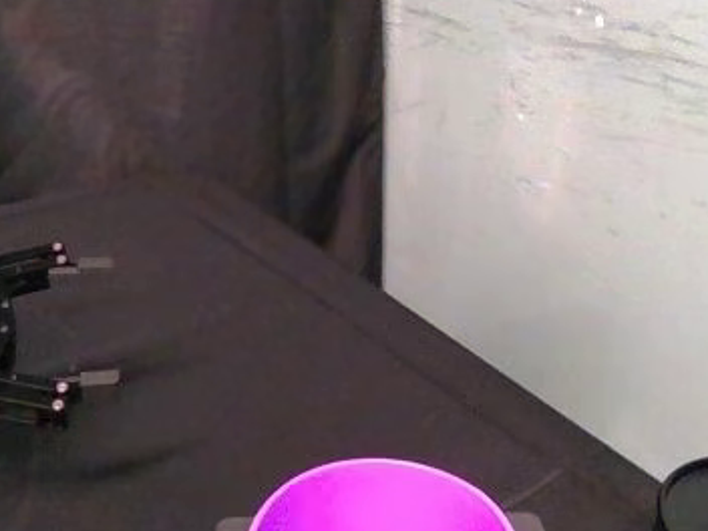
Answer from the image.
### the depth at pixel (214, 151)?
About 0.914 metres

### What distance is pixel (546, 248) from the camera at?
About 0.874 metres

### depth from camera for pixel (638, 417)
About 0.819 metres

